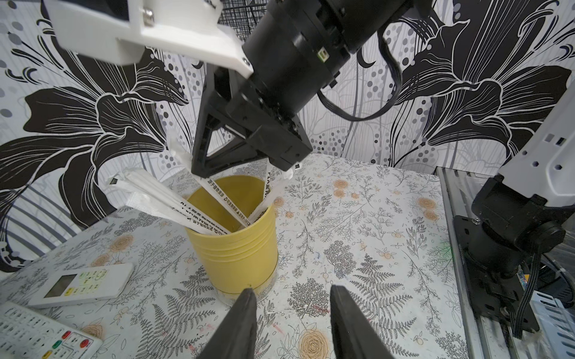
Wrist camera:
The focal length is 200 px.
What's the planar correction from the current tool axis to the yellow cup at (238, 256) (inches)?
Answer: 2.4 in left, then 3.5 in down
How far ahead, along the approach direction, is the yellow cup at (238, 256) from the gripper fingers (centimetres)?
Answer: 10.9 cm
